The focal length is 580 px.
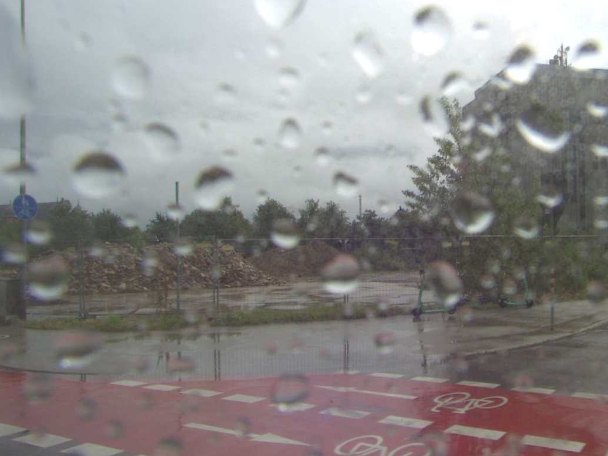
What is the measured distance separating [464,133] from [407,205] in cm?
293

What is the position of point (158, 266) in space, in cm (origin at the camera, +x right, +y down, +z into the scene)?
(-704, 185, 2999)

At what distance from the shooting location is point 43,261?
30528mm

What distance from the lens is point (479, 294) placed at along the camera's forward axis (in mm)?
20806

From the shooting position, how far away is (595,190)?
237 feet

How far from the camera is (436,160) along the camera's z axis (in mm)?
18337

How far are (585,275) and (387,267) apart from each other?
2976 centimetres

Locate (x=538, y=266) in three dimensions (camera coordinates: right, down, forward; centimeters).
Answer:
(779, 123, 1829)

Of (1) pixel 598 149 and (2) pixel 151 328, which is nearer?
(2) pixel 151 328

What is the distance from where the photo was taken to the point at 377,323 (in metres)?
14.3

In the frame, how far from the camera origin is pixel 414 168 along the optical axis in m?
19.4

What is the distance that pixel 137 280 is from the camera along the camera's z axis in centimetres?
2885

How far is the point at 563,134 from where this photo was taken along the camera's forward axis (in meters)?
72.3

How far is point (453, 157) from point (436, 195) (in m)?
1.24

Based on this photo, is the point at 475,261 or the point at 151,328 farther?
the point at 475,261

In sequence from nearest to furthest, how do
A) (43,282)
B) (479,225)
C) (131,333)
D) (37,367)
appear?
(37,367) < (131,333) < (479,225) < (43,282)

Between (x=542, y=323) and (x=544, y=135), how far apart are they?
65.9m

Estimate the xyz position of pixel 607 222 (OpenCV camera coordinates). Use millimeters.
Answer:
(40345, -862, 72362)

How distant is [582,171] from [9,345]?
245 ft

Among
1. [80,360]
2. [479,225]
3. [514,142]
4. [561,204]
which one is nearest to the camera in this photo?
[80,360]

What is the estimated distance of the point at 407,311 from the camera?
15.3 meters

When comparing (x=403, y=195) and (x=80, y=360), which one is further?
(x=403, y=195)

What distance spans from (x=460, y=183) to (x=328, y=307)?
6190 mm
